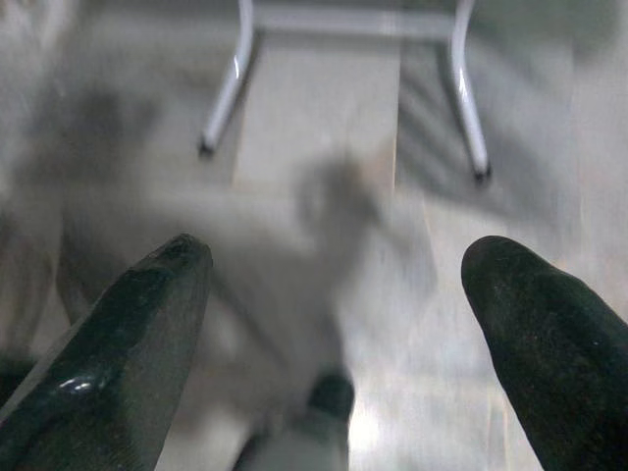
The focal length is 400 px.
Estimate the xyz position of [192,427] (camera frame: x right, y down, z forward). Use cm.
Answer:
(-18.0, 30.8, 62.1)

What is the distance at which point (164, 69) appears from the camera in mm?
825

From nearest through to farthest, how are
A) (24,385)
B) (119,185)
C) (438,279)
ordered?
(24,385) < (438,279) < (119,185)

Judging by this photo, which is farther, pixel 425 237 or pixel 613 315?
pixel 425 237

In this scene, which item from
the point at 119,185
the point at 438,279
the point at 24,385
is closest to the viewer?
the point at 24,385

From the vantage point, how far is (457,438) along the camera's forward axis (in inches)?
22.79

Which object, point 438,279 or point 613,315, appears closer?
point 613,315

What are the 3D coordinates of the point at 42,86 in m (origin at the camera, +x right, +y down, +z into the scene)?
(-0.568, -0.307, 0.858)

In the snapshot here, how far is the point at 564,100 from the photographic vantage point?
2.305 feet

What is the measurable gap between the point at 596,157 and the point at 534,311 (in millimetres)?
765

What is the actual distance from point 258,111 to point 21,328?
1.953 ft

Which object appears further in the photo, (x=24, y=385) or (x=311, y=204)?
(x=311, y=204)

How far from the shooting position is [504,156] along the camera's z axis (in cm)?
67.8

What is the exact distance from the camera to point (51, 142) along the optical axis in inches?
33.16

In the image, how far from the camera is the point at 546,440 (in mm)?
70

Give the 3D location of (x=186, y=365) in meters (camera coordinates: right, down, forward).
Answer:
(-0.027, 0.030, 0.087)

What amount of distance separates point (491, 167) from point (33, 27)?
993mm

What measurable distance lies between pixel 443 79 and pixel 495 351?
72.3 cm

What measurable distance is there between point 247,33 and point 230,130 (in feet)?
0.56

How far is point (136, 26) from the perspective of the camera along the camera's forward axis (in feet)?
2.80

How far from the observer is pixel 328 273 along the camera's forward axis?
654 mm

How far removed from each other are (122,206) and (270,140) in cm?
32.9

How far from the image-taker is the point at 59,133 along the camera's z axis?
0.84 meters
